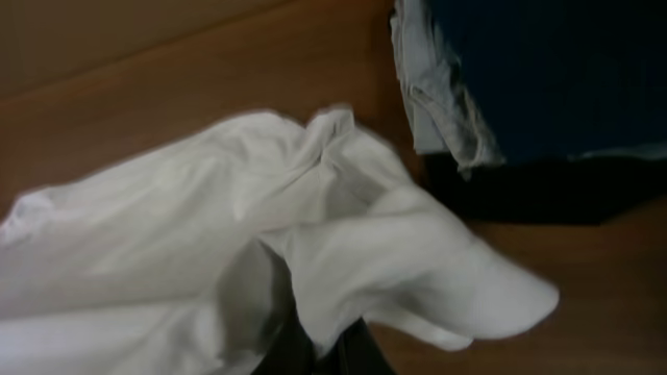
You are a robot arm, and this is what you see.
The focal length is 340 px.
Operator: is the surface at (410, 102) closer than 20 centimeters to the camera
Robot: No
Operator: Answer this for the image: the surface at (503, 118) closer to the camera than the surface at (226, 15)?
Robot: Yes
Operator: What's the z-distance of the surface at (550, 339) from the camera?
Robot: 30.7 centimeters
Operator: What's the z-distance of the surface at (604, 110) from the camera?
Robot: 26.0 centimeters
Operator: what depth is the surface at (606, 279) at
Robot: 30.6 centimeters
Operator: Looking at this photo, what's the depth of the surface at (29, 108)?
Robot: 56.7 centimeters
